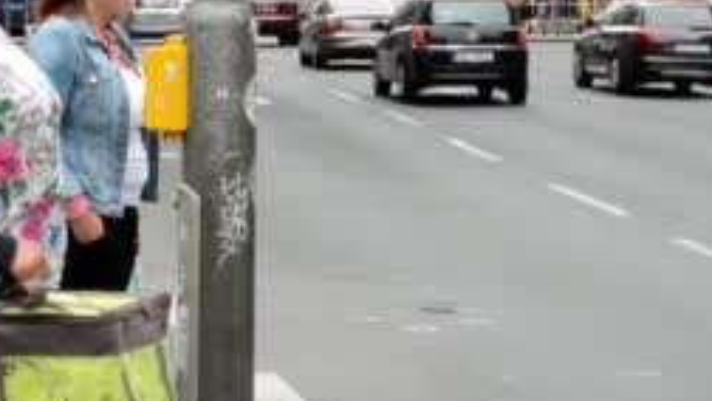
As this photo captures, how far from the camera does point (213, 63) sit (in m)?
5.22

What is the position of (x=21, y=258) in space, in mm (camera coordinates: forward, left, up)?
(3596, 524, -91)

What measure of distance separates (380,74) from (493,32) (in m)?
2.72

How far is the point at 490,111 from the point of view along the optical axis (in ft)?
98.1

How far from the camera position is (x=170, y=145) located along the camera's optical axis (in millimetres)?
23408

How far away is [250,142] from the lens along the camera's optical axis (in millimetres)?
5289

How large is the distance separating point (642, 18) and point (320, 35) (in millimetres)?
9475

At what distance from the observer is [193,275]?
5.25 meters

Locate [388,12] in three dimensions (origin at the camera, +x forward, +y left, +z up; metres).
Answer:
(42.35, -0.60, 3.46)

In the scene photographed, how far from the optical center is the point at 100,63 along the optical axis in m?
6.69

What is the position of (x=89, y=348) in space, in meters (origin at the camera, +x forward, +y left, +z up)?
(4.16, 0.48, -0.27)

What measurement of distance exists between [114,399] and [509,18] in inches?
1087

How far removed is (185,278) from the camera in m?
5.28

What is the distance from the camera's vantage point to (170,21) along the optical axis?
49.8 meters

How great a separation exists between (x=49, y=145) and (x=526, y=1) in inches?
2931

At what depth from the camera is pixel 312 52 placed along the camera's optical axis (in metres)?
43.4
